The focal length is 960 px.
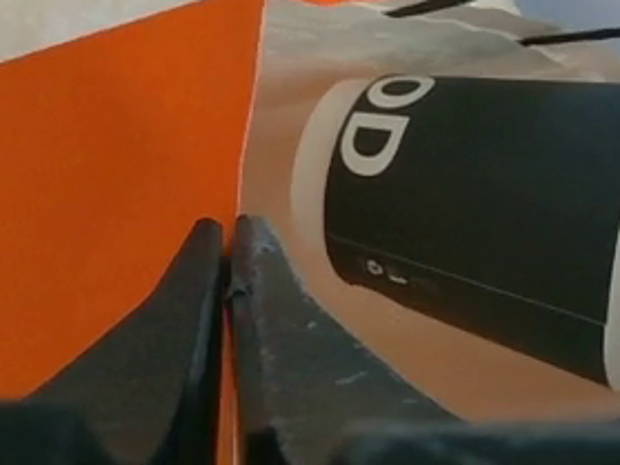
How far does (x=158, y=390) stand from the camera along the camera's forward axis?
0.273 ft

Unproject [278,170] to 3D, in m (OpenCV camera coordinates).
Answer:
(-0.010, -0.018, 0.280)

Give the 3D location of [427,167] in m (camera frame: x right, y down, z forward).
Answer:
(0.030, -0.017, 0.255)

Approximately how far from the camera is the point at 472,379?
0.290 m

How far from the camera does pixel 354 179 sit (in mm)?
268

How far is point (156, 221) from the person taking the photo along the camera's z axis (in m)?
0.157

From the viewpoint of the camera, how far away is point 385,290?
0.271 m

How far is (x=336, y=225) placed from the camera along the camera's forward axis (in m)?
0.273

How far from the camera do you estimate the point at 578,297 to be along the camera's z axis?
231 mm

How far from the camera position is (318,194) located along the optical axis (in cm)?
27.5

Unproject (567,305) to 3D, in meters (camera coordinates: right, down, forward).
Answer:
(0.059, 0.016, 0.233)

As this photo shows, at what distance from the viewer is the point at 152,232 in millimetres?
158
